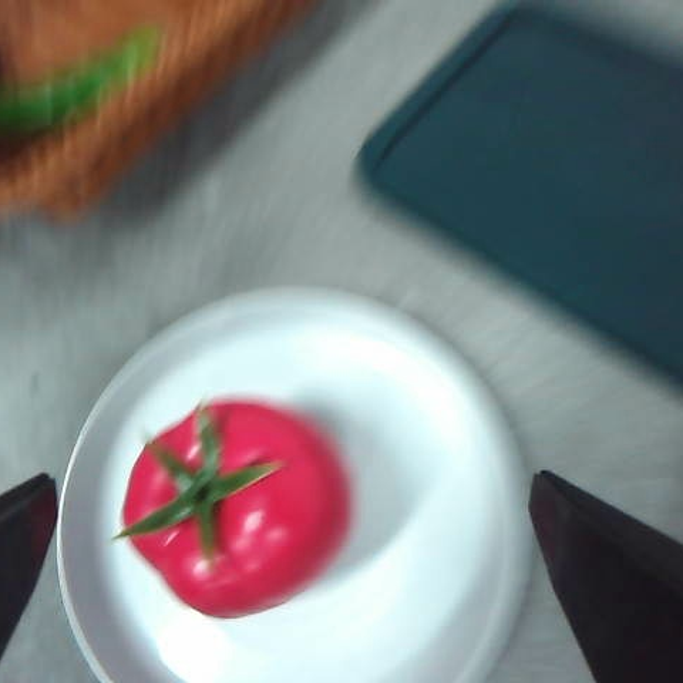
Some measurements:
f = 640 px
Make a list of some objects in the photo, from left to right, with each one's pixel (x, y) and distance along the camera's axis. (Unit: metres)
- red tomato: [239, 507], 0.214 m
- white plate: [430, 579], 0.244 m

